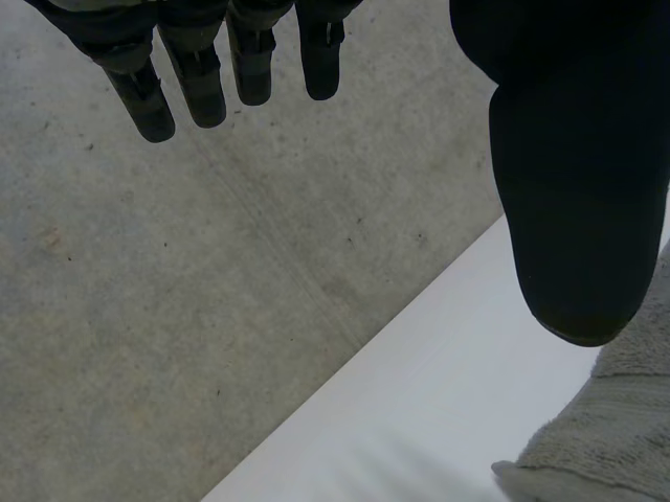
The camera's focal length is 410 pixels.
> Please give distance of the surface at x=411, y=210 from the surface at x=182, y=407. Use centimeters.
~46.8 cm.
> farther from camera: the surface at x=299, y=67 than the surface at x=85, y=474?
Yes.
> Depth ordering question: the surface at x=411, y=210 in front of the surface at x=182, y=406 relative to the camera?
No.
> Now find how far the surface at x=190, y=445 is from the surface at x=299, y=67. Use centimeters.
~58.9 cm.
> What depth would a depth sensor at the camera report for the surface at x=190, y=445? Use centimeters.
~57.1 cm.
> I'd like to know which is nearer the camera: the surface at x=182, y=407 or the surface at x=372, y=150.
The surface at x=182, y=407.
